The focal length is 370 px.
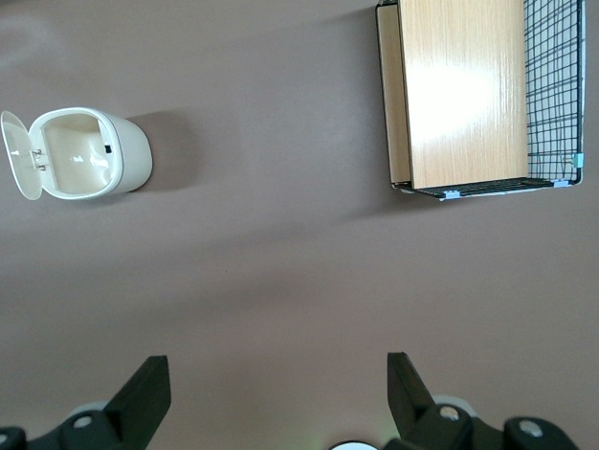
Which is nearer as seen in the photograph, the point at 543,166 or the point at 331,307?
the point at 543,166

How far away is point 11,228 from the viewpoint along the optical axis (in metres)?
0.701

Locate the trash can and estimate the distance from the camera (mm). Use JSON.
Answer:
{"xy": [89, 154], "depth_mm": 599}

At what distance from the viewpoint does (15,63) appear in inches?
25.61

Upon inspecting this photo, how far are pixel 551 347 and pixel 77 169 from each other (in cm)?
89.1

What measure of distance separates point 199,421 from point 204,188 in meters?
0.472

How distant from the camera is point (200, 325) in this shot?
712 millimetres

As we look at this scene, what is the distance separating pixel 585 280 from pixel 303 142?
57.3 centimetres

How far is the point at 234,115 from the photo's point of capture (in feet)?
2.122

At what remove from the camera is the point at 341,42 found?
619 millimetres

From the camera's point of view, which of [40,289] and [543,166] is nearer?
[543,166]

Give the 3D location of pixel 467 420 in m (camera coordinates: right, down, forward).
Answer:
(0.042, 0.049, 0.091)

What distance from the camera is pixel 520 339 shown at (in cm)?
68.5

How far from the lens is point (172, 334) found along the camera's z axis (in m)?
0.718

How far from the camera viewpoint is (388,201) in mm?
657

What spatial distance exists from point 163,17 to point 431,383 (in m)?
0.826

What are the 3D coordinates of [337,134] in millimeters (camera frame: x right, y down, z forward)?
(66, -158, 643)
